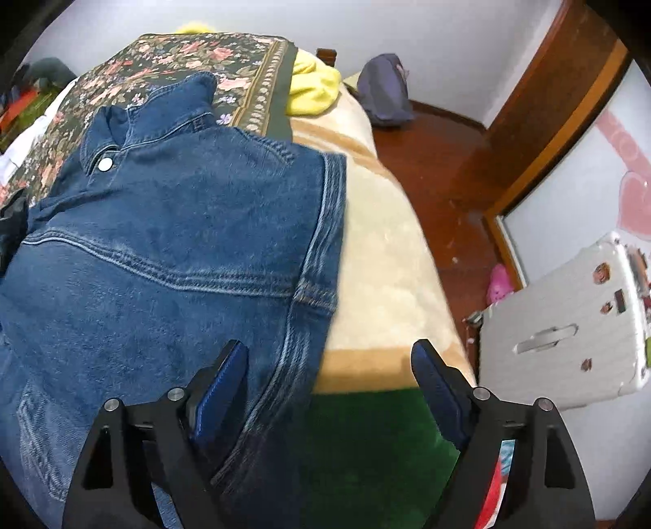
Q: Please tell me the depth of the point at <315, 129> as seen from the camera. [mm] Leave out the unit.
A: 259
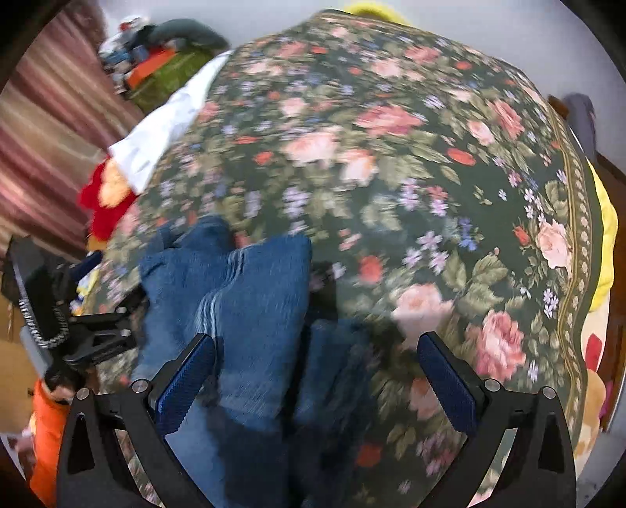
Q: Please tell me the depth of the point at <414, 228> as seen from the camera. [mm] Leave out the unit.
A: 160
